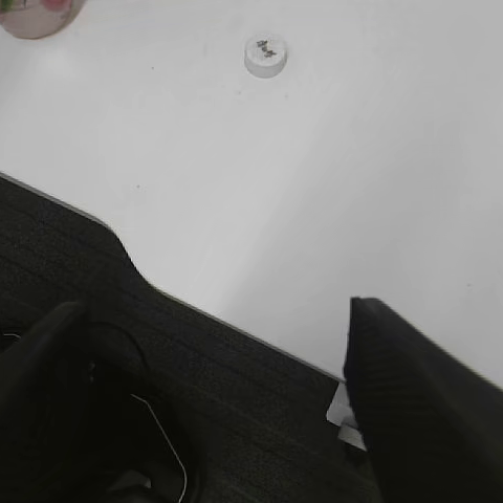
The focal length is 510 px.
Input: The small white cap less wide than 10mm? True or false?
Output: false
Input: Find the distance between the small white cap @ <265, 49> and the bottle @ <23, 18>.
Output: 168mm
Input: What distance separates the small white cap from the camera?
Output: 365mm
